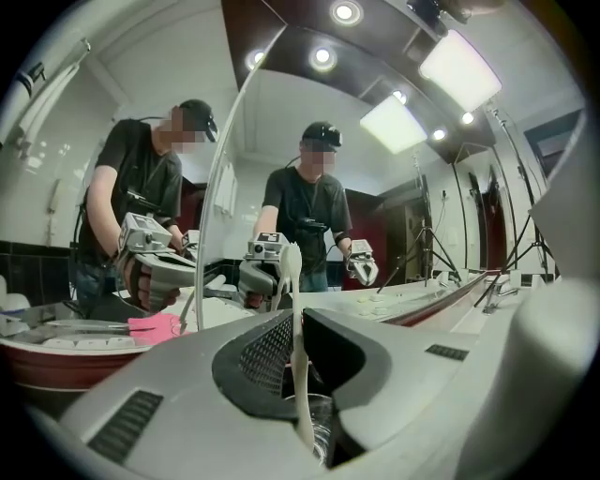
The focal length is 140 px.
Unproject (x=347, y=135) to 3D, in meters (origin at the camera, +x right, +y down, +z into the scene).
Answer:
(0.499, -0.996, 1.167)

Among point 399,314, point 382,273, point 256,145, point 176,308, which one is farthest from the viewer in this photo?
point 382,273

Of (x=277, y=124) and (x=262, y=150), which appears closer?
(x=277, y=124)

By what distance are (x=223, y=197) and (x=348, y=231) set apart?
0.894 meters

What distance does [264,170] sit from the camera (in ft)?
5.362

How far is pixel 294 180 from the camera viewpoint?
749 mm

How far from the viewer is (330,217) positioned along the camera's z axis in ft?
2.680

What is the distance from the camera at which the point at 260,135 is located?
126.6 cm

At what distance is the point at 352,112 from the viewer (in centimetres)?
89.0

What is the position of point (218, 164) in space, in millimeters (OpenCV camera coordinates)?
(-88, -83, 140)

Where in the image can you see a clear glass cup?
(322,427)

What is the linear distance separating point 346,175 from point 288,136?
3.250 ft

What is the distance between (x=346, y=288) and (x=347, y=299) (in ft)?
3.552

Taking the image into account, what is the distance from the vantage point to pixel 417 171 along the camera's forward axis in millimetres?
751

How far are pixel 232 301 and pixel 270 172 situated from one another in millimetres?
1601

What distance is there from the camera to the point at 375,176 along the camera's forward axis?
1782 millimetres

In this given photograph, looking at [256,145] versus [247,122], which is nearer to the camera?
[247,122]

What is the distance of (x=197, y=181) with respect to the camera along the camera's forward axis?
1.852m
